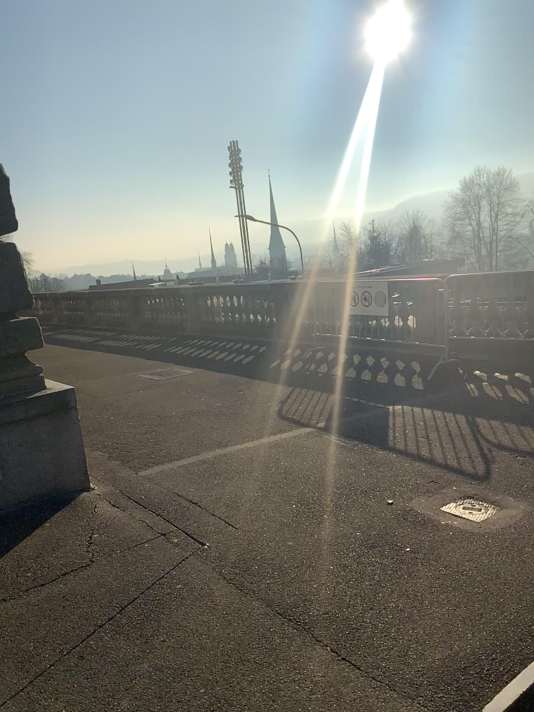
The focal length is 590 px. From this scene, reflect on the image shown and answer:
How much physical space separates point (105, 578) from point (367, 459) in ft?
7.04

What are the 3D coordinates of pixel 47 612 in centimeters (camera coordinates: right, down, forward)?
(-97, 117, 261)

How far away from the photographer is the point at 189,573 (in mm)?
2867

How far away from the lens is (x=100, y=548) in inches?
125

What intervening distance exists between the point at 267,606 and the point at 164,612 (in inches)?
17.6

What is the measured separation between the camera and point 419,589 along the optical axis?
2.58 meters

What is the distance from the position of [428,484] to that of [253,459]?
133 cm

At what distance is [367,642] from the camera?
7.40ft

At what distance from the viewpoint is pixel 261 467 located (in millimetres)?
4215

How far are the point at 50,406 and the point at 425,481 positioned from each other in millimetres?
2502

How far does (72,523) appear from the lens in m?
3.47

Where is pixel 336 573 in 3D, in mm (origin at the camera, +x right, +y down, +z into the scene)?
(333, 1058, 2768)

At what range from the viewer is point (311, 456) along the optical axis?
173 inches

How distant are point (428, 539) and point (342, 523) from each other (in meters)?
0.48

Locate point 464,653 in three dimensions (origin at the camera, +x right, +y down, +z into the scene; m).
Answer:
(0.73, 1.12, 2.15)

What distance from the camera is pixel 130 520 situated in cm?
348

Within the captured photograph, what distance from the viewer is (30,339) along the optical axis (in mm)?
3887
